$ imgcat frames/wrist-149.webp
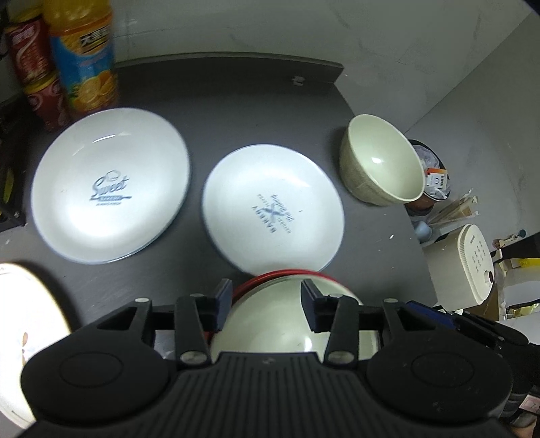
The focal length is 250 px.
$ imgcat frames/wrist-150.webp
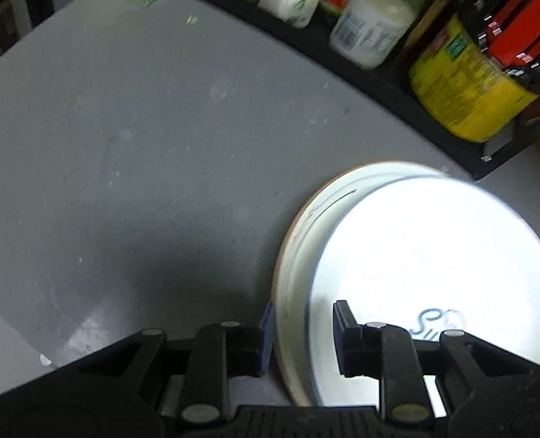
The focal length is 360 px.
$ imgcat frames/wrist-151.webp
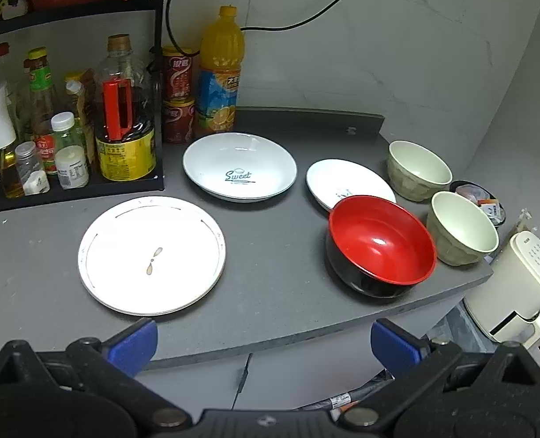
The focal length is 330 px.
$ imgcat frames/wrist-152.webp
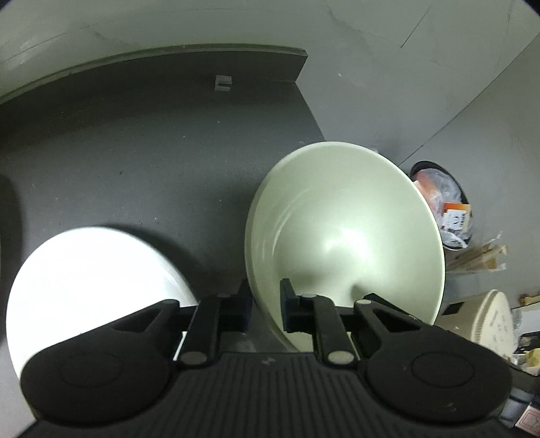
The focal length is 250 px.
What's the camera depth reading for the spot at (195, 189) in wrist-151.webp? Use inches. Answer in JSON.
{"result_in": 21.3}

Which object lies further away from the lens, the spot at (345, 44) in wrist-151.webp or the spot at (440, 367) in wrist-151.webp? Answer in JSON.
{"result": "spot at (345, 44) in wrist-151.webp"}

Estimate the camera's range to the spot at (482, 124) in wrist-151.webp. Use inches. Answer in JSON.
{"result_in": 38.2}

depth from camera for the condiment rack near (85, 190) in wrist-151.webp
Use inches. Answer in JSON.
{"result_in": 18.7}

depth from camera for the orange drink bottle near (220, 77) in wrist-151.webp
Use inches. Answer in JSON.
{"result_in": 21.1}

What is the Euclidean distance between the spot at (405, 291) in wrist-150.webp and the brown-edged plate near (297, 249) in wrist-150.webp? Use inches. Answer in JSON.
{"result_in": 2.7}

